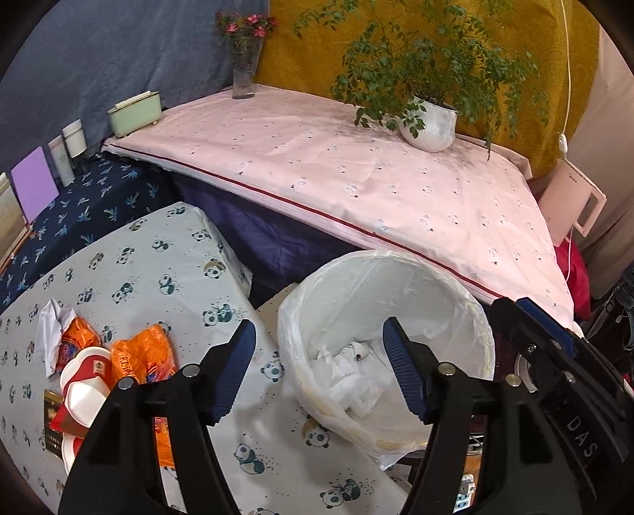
> Estimate how far point (422, 348) lies from the bin near (396, 277) in the physical scene. Give it in centimeters. Digits only.
26.8
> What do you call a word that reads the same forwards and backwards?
A palindrome
> Quick one: how much further out is the bin near (396, 277) than point (422, 348)? Give it in centimeters. Digits only.
25.7
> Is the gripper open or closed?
Open
> how far away is the panda-print desk near (131, 273) from point (383, 277)
Give it in centimeters. Digits only.
37.2
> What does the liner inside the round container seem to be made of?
Thin white plastic
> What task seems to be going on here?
Clearing rubbish off a table
> How far is point (274, 342) to point (482, 107)? Give it in centimeters. Digits only.
60.4
